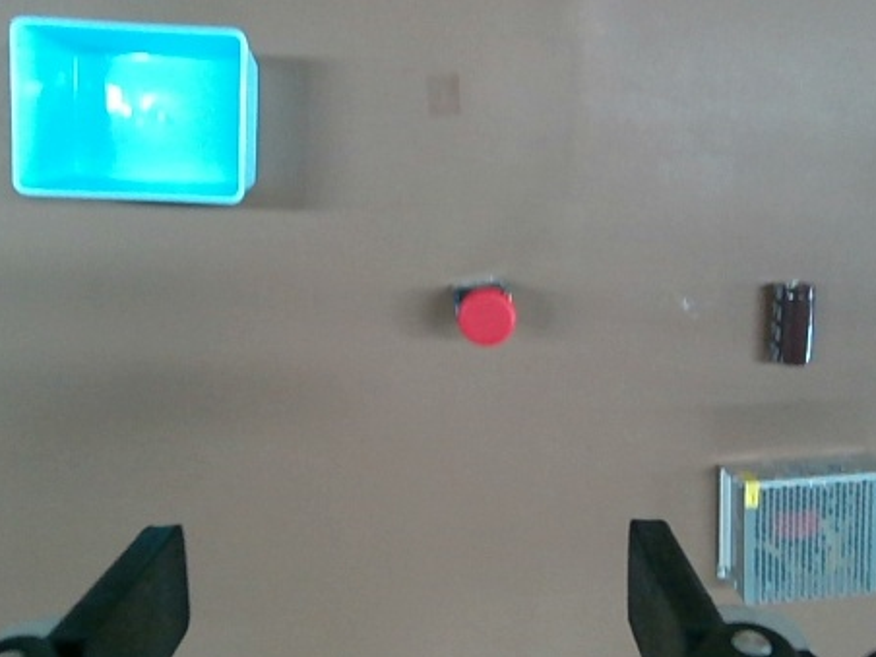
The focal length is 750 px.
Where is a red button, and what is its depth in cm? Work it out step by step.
Location: (485, 311)
Opposite edges: (458, 315), (516, 315)
Apparent size = 516 - 458 = 58 px
Physical size ~ 3.8 cm
Distance from the camera = focal length * physical size / apparent size = 750 * 3.8 / 58 = 49.1 cm
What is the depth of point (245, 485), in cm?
57.5
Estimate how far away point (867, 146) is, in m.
0.58
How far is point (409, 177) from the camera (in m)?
0.56
